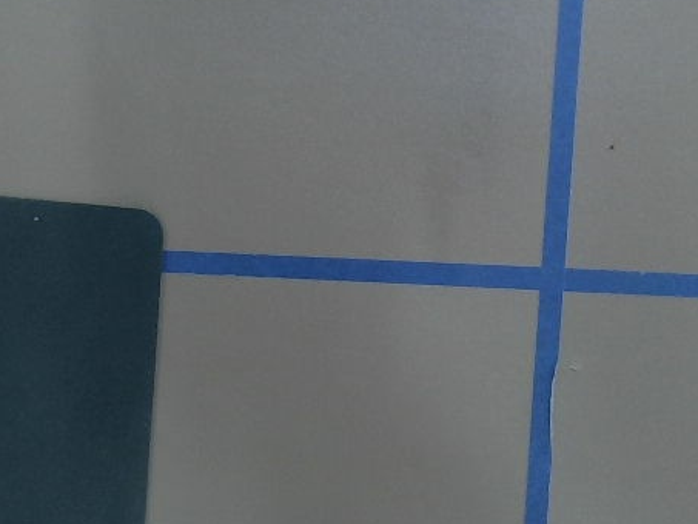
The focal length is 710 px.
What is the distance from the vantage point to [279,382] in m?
0.315

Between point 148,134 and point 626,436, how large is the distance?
0.807 feet

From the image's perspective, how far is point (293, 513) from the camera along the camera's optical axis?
1.045ft

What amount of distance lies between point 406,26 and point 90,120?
143mm

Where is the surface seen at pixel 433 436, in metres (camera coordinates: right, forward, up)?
(0.037, 0.312, -0.077)

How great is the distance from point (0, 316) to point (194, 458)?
107 millimetres

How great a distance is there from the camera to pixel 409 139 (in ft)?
0.998

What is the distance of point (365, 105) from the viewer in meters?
0.305

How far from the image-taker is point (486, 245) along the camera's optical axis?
30.5cm

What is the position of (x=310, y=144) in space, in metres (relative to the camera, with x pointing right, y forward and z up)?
(-0.016, 0.307, 0.051)

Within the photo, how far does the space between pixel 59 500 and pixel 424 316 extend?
18.6 centimetres

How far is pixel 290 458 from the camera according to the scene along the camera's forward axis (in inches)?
12.47

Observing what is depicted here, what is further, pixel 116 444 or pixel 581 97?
pixel 116 444

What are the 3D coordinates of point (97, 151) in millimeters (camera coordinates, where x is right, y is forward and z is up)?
(-110, 314, 48)

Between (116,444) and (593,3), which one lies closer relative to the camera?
(593,3)

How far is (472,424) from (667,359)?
0.291 feet

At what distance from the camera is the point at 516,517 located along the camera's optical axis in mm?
311

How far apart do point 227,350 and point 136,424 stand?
0.054 m

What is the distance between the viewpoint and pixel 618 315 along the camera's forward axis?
0.993ft

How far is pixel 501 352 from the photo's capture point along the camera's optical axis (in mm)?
307
